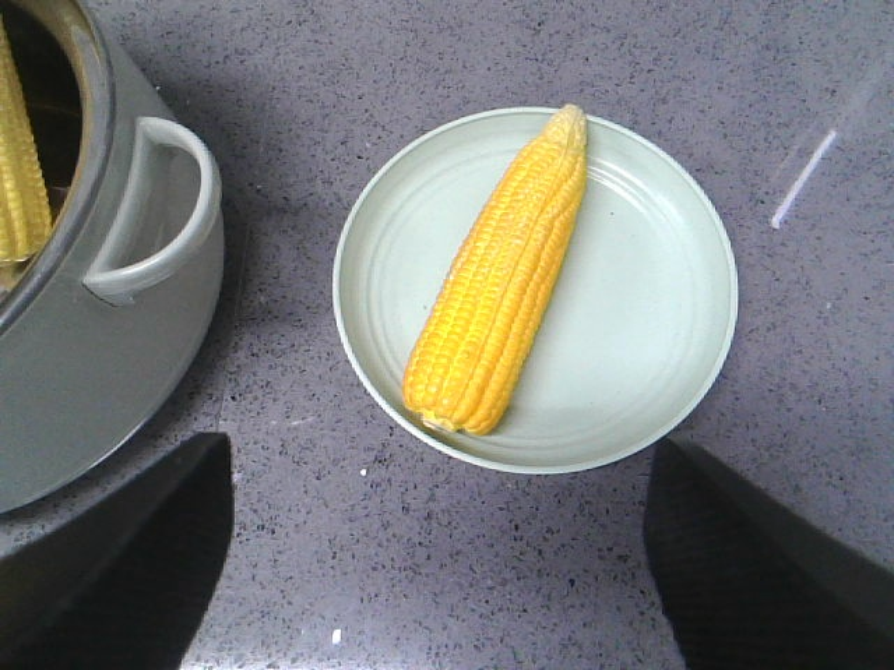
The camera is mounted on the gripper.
If the taller cob at [472, 345] tows the shorter cob at [25, 219] behind it, which way is the pair heading in the image, right or left?
A: right B: left
Answer:
A
To drag the taller cob at [472, 345] away from the shorter cob at [25, 219], should I pull it leftward in the picture?
A: yes B: no
Answer:
B
